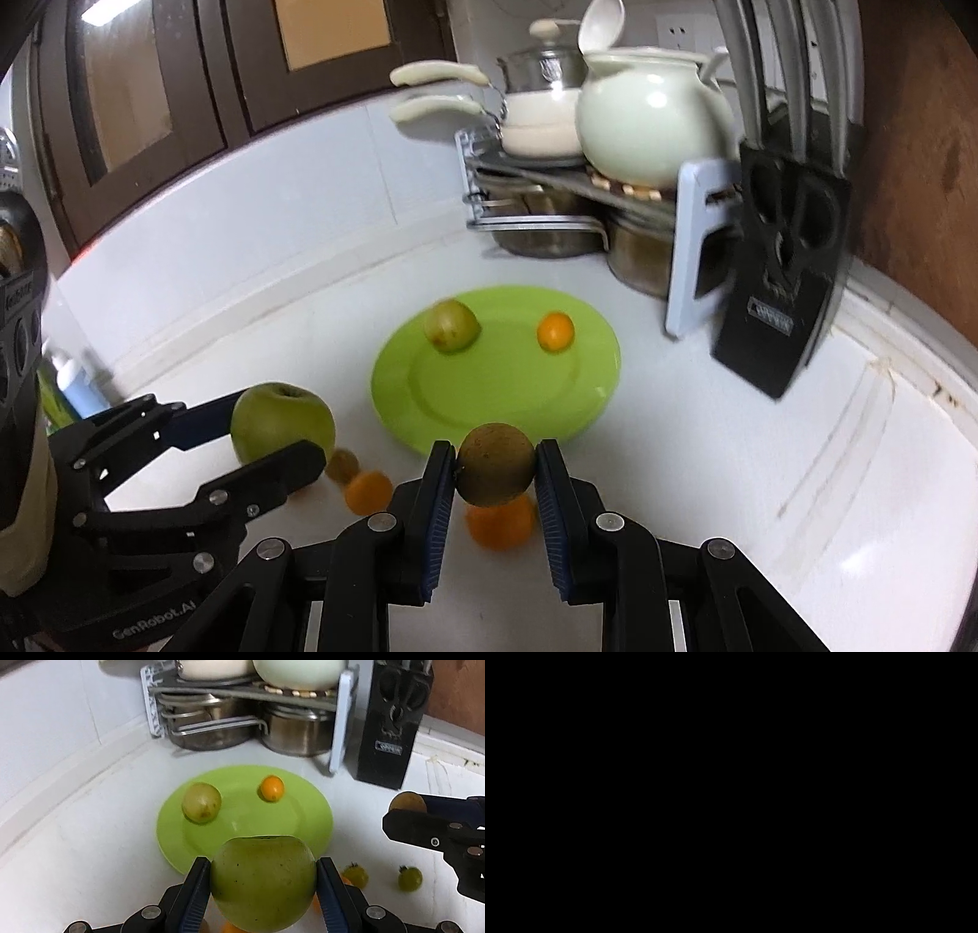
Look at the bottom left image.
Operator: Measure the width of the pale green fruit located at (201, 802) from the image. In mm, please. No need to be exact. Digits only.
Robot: 48
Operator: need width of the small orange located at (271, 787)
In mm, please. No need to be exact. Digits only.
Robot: 35
